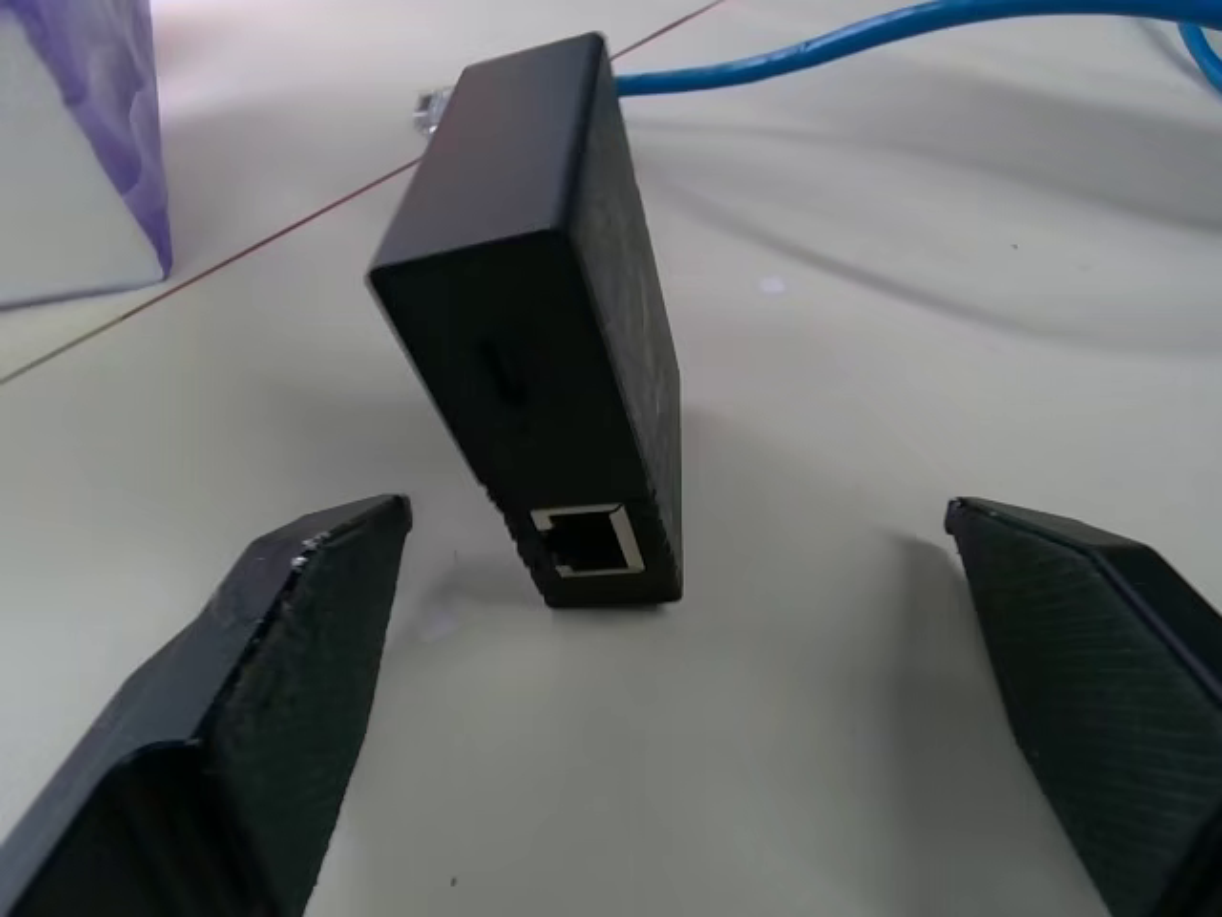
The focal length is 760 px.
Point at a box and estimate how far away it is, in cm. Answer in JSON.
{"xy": [545, 346], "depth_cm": 7.0}
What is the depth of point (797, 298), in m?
0.14
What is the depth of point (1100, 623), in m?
0.07
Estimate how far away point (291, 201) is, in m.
0.18
